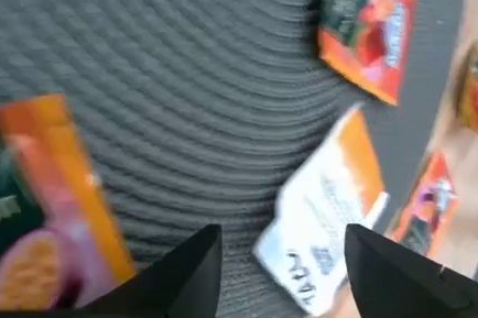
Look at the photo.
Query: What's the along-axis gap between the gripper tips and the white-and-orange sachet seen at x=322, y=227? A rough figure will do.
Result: about 4 centimeters
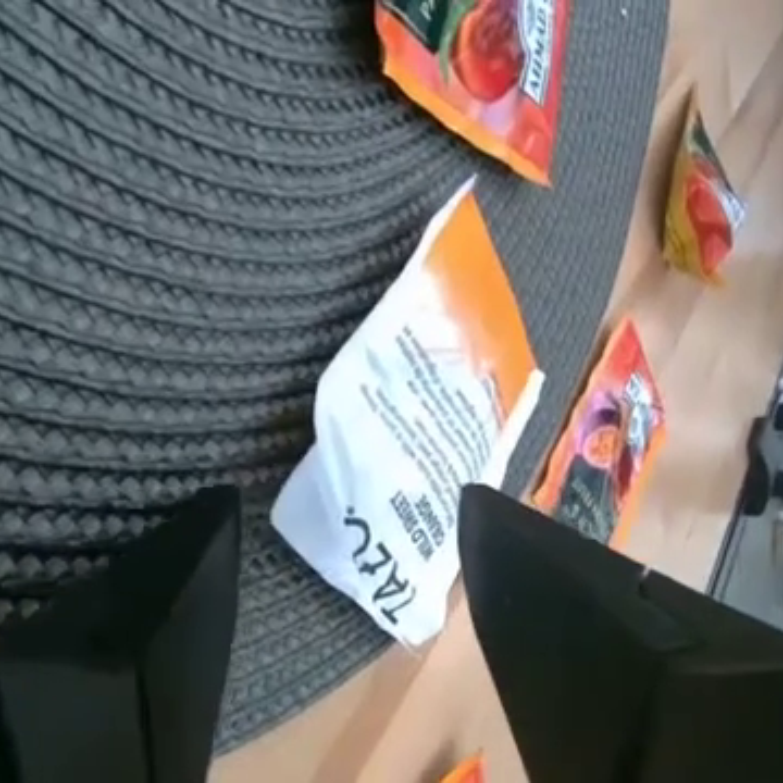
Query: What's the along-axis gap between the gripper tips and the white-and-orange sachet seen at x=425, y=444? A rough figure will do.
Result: about 2 centimeters
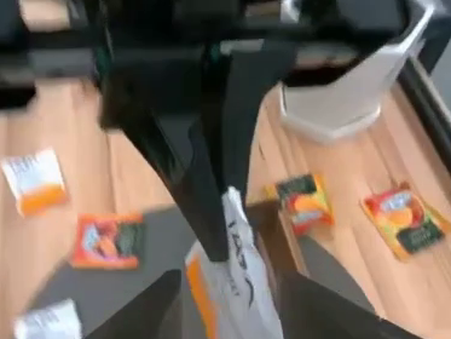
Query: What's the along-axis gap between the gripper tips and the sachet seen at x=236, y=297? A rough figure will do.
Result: about 3 centimeters
